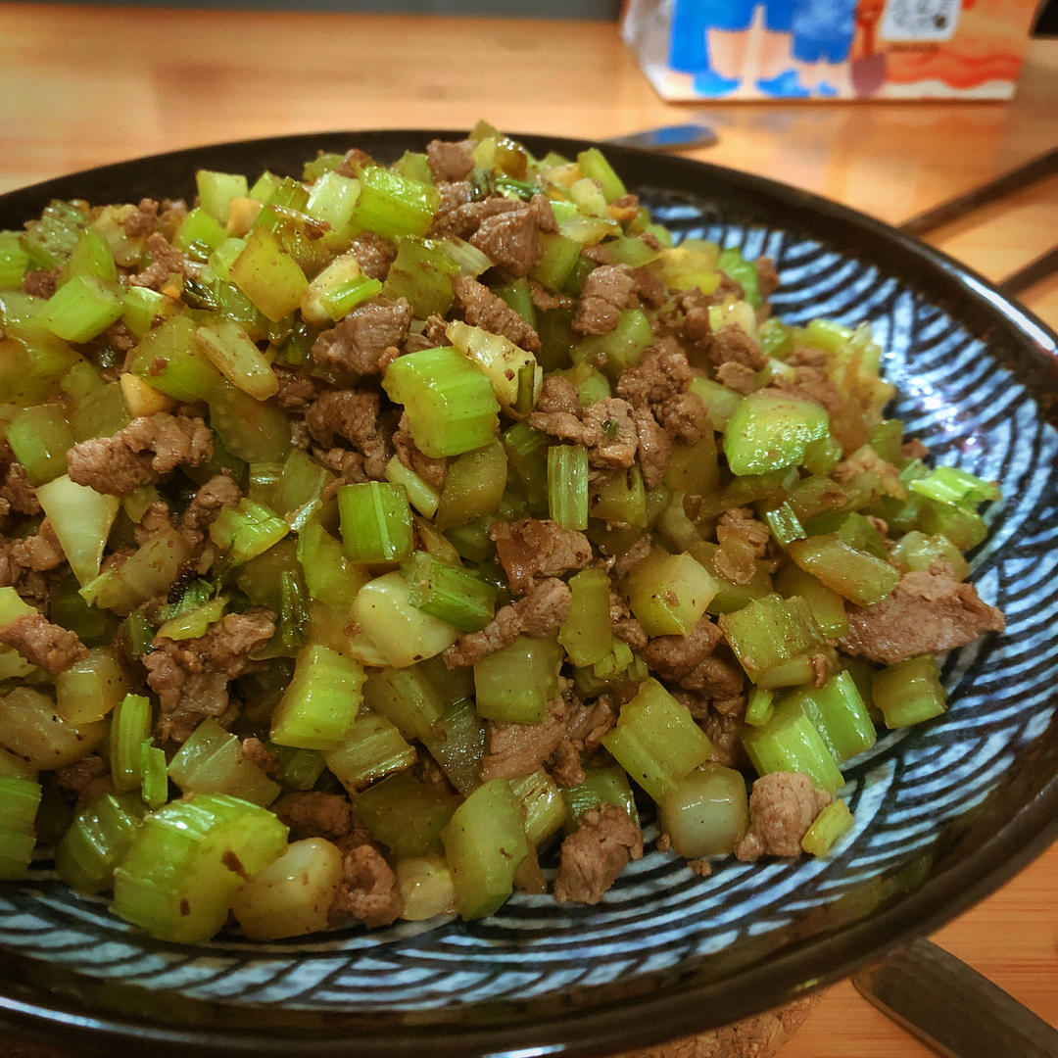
Q: Please tell me whether the browned meat piece at pixel 920,618 or the diced celery at pixel 193,863 is farther from the camera.
A) the diced celery
B) the browned meat piece
A: B)
Q: Next: the surface at 725,453 or the surface at 347,717, which is closer to the camera?
A) the surface at 347,717
B) the surface at 725,453
A: A)
Q: Is it the surface at 128,887 or the surface at 774,700 that's closer to the camera?
A) the surface at 128,887
B) the surface at 774,700
A: A)
Q: Report the point-to-point distance between the diced celery at pixel 193,863 and the browned meat piece at pixel 920,618.
A) 11 centimetres
B) 4 centimetres
C) 17 centimetres
D) 7 centimetres
A: A)
Q: What's the length of the vector from the surface at 128,887 to the surface at 774,700?
A) 9 centimetres
B) 4 centimetres
C) 1 centimetre
D) 2 centimetres
A: A)
Q: How far are the surface at 347,717 and the surface at 725,453 from each other?
A) 13 centimetres
B) 7 centimetres
A: B)
